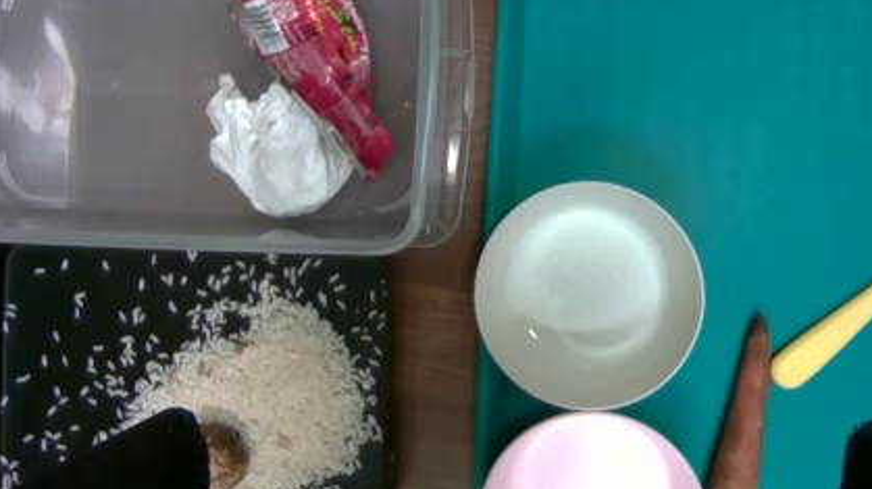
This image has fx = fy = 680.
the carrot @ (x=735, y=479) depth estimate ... 37.3 cm
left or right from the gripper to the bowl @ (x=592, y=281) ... Right
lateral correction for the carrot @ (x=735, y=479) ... Right: 11.6 cm
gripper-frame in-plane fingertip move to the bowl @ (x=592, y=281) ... Right: 3.8 cm / down: 14.2 cm
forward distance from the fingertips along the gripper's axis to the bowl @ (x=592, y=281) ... 26.8 cm
